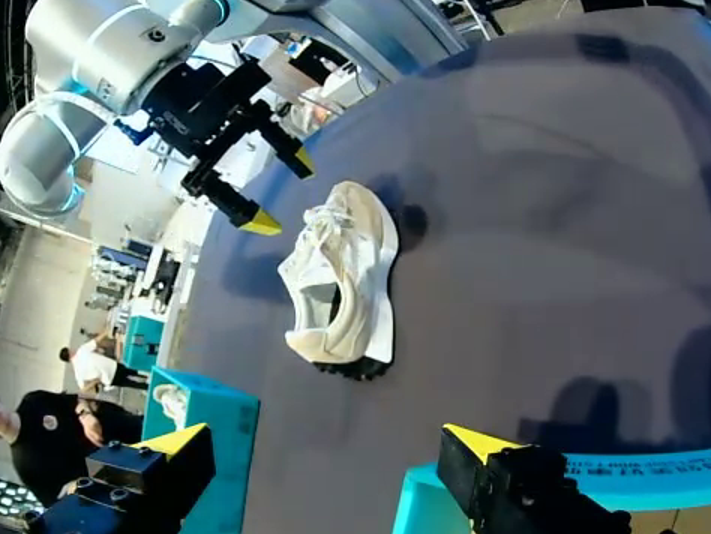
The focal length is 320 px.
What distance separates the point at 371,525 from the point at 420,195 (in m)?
0.44

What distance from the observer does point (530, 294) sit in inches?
11.18

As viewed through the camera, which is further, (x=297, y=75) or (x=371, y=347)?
(x=297, y=75)

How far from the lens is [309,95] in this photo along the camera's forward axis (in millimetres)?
2427

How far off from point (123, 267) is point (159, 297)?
12.139ft

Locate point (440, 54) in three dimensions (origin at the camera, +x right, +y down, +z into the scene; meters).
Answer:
(0.270, -0.659, 0.792)

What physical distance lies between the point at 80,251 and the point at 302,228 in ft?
23.68

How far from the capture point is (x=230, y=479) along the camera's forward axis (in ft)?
1.46

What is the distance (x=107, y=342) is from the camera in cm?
342.4

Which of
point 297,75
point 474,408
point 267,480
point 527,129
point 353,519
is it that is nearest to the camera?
point 474,408

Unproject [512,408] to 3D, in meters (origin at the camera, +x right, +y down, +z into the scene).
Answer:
(0.152, 0.127, 0.252)

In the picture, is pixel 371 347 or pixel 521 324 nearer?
pixel 521 324

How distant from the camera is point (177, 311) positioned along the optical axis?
1.44m

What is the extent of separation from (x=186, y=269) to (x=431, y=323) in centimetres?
153.7

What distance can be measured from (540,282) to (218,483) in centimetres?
58.0

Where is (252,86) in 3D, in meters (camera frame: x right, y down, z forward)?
(-0.081, -0.157, 0.228)

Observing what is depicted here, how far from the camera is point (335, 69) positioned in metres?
2.26

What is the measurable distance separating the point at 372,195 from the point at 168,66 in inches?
12.57

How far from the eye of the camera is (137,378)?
3513mm

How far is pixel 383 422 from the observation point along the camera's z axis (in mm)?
342

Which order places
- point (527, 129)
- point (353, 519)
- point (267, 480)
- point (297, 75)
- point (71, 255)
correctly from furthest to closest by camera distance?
point (71, 255) → point (297, 75) → point (267, 480) → point (527, 129) → point (353, 519)

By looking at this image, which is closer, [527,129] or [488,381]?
[488,381]

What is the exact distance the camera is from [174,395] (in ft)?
1.90
